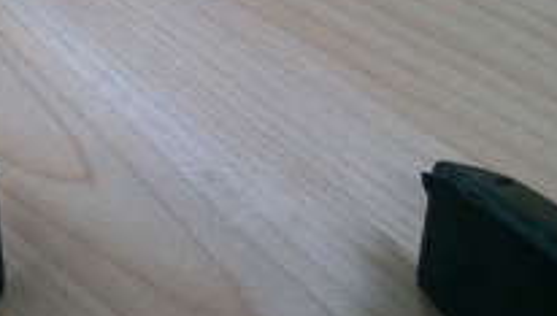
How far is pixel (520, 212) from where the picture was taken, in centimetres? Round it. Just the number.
8
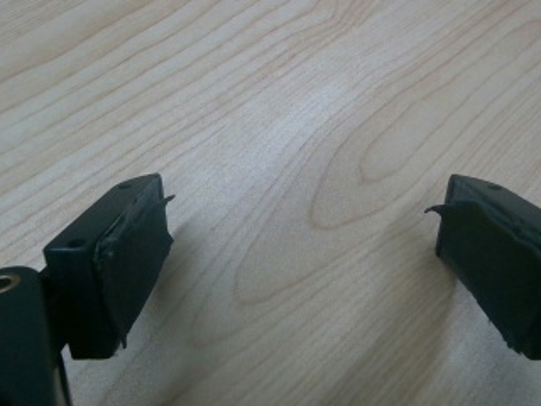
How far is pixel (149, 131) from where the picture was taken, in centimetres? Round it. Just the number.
12
